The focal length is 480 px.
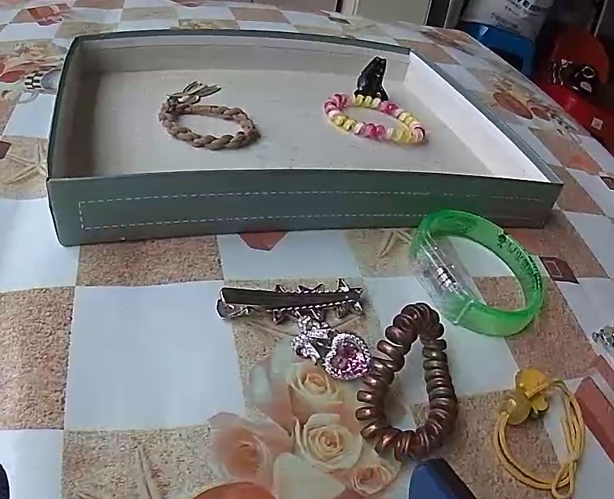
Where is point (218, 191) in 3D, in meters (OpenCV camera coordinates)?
(-0.037, -0.025, 0.204)

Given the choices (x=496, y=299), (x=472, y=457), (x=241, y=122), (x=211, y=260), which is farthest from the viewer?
(x=241, y=122)

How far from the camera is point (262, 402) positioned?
0.16 metres

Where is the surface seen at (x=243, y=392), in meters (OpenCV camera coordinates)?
(-0.022, 0.050, 0.164)

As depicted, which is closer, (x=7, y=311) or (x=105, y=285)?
(x=7, y=311)

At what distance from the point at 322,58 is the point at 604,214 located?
0.27 m

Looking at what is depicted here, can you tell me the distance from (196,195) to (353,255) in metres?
0.08

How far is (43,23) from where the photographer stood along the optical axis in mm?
421

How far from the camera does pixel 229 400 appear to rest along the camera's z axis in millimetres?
160

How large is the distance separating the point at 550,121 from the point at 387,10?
1.19 m

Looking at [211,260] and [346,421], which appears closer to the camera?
[346,421]

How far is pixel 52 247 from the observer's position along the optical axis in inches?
7.68

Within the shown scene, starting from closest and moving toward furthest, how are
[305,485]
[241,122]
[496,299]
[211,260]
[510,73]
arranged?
1. [305,485]
2. [211,260]
3. [496,299]
4. [241,122]
5. [510,73]

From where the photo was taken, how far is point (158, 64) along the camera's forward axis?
351 millimetres

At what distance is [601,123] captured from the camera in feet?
5.55

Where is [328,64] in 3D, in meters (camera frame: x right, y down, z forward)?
(0.024, -0.161, 0.401)

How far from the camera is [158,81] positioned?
33.6 cm

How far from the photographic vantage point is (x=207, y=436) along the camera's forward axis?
14.8 cm

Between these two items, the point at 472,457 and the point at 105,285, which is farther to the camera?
the point at 105,285

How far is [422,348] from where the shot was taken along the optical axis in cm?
18.9

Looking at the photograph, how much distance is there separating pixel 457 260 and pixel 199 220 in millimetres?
134

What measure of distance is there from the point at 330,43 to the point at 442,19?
1359 mm

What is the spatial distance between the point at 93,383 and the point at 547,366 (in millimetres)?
201
